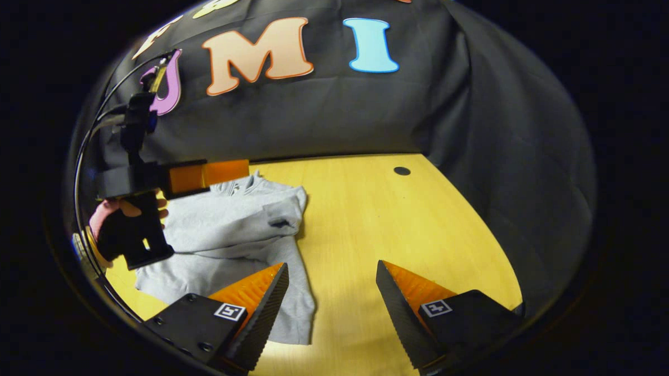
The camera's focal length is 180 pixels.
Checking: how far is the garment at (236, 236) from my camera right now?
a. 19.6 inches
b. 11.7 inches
b
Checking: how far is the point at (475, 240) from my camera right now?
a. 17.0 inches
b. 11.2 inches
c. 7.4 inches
b
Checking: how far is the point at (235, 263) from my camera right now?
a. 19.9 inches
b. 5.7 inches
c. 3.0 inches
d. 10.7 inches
d
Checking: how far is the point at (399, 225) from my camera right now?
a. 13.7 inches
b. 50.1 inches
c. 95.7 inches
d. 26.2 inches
a
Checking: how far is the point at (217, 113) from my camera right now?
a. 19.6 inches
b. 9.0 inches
a
